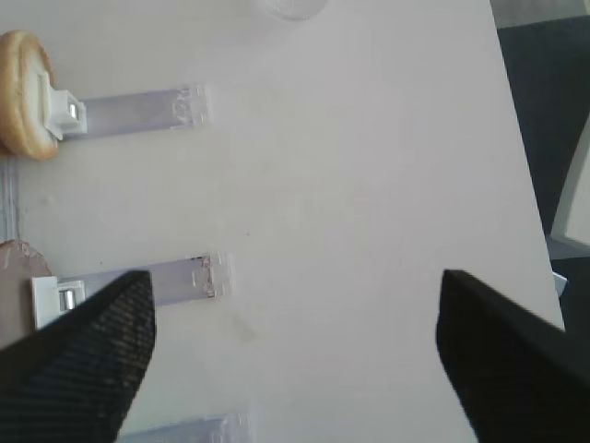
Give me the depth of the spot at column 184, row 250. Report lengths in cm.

37.5

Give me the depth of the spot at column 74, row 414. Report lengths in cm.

8.2

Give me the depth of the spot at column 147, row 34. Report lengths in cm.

40.2

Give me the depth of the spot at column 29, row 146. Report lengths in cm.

31.5

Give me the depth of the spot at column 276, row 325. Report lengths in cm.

37.1

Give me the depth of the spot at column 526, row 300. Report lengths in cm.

38.9

